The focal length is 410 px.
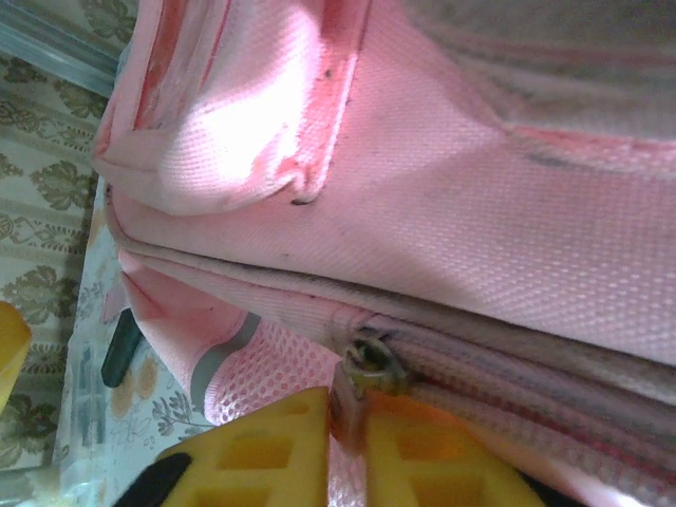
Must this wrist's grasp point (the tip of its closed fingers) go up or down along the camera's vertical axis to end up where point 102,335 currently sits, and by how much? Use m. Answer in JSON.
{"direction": "down", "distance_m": 0.035}

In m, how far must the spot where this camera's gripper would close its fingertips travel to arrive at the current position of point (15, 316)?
0.106

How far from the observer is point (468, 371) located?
0.065 m

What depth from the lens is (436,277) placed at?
2.66 inches

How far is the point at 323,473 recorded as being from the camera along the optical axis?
61 millimetres

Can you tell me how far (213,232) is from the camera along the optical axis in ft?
0.366

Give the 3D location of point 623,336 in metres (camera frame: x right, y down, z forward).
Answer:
(0.037, 0.011, 0.053)

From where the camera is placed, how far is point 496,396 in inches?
2.45

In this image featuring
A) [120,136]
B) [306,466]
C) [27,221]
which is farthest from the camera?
[27,221]

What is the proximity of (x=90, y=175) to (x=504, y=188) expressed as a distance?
603 mm

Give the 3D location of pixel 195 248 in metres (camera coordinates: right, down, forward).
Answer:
(-0.042, -0.001, 0.120)

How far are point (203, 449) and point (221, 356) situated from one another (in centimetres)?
6.5

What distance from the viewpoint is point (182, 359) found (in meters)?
0.139

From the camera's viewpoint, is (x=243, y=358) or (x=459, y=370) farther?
(x=243, y=358)

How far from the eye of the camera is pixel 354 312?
0.078m

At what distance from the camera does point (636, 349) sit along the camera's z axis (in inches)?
2.05

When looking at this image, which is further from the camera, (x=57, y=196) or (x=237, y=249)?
(x=57, y=196)

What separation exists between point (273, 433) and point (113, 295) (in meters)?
0.337

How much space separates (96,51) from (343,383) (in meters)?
0.653

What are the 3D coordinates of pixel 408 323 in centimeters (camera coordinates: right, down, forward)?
(1.2, 1.2, 7.3)

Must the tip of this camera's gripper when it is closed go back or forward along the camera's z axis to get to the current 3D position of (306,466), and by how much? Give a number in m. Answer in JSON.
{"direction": "back", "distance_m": 0.032}

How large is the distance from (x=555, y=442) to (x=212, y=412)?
97 mm

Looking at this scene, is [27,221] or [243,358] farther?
[27,221]

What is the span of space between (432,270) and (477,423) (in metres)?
0.025

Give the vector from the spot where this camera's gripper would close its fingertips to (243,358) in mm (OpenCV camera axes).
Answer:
(-31, -4, 31)

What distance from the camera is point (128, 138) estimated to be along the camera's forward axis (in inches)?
6.07

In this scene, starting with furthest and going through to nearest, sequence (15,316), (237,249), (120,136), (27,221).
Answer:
1. (27,221)
2. (120,136)
3. (15,316)
4. (237,249)
